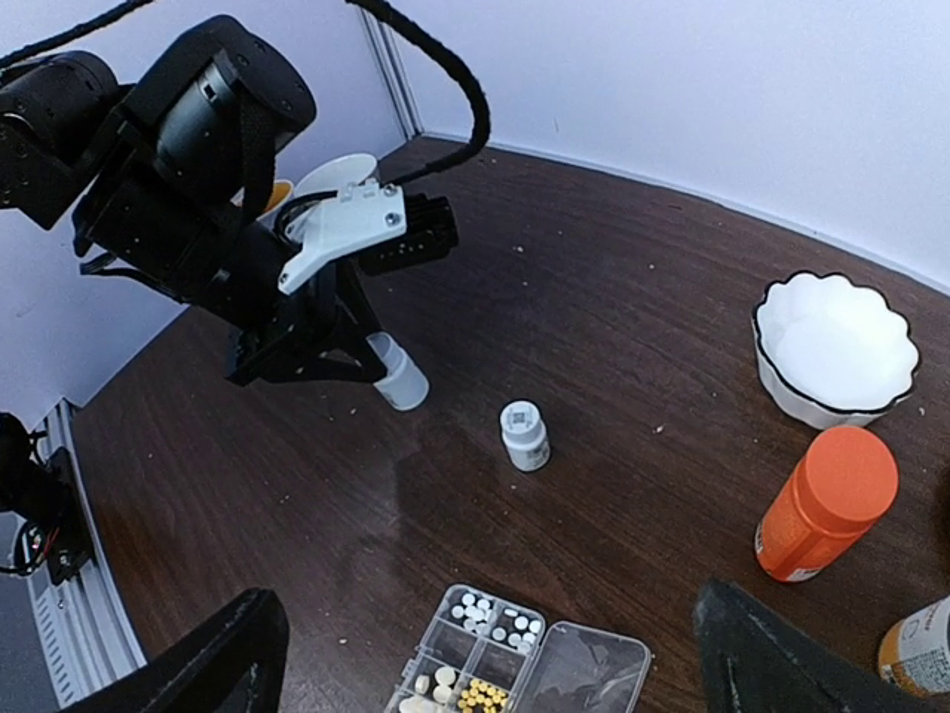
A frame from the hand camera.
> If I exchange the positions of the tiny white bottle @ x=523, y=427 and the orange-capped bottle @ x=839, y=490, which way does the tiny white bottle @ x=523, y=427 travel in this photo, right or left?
right
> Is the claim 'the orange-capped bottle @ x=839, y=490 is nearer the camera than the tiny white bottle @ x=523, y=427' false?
no
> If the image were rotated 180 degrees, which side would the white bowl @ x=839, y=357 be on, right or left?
left
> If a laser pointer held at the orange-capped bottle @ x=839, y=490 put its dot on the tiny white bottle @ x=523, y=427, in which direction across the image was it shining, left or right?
left
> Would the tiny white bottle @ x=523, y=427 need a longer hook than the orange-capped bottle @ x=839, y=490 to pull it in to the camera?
yes
